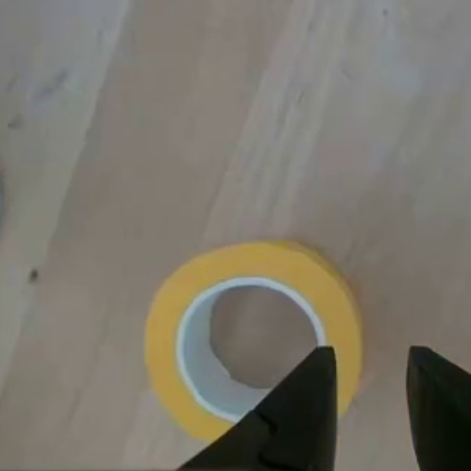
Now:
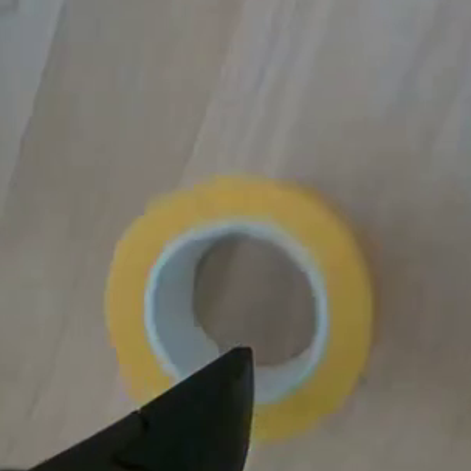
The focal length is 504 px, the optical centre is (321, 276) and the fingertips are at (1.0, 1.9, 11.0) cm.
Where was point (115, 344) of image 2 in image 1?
[151, 374]
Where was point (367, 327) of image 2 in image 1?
[359, 361]
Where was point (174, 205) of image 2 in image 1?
[202, 263]
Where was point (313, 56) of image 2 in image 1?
[316, 134]
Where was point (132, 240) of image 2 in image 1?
[167, 292]
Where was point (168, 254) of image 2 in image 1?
[197, 303]
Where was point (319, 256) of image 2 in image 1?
[322, 305]
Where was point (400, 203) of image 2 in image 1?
[385, 255]
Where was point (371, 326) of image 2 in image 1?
[362, 360]
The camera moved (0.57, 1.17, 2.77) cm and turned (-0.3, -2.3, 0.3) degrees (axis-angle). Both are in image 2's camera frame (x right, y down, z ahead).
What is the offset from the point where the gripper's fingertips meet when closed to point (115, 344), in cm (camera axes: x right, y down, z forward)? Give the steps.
Match in image 1: (151, 374)
Lens distortion: small
Corrected for the turn = (151, 374) rotated by (0.3, 2.3, -0.3) degrees = (174, 371)
Shift in x = 174 − 115 = 59 px
Pixels from centre = 174 − 321 = -147 px
Depth = (focal length × move right − pixels from centre × move ahead) / shift = (504 × 0.57 − (-147) × 2.77) / 59 = (287.28 − (-407.19)) / 59 = 694.47 / 59 = 11.8 cm
Right of the camera = (x − centre x) × depth / focal length = (115 − 321) × 11.8 / 504 = -4.8 cm
Down from the camera = (y − centre y) × depth / focal length = (344 − 276) × 11.8 / 504 = 1.6 cm
From the fingertips = (right, down, depth) − fingertips = (-4.8, 1.6, 11.8) − (1.0, 1.9, 11.0) = (-5.8, -0.3, 0.8) cm
Would the fingertips close on that exact spot? no
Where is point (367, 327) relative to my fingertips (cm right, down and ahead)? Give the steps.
Match in image 1: (359, 361)
Lens distortion: small
Corrected for the turn = (359, 361) rotated by (0.3, 2.3, -0.3) degrees = (380, 358)
Shift in y = 358 − 327 = 31 px
Pixels from centre = 358 − 276 = 82 px
Depth = (focal length × move down − pixels from centre × move ahead) / shift = (504 × 1.17 − 82 × 2.77) / 31 = (589.68 − 227.14) / 31 = 362.54 / 31 = 11.7 cm
Right of the camera = (x − centre x) × depth / focal length = (367 − 321) × 11.7 / 504 = 1.1 cm
Down from the camera = (y − centre y) × depth / focal length = (327 − 276) × 11.7 / 504 = 1.2 cm
From the fingertips = (right, down, depth) − fingertips = (1.1, 1.2, 11.7) − (1.0, 1.9, 11.0) = (0.1, -0.7, 0.7) cm
Would the fingertips close on that exact spot? maybe
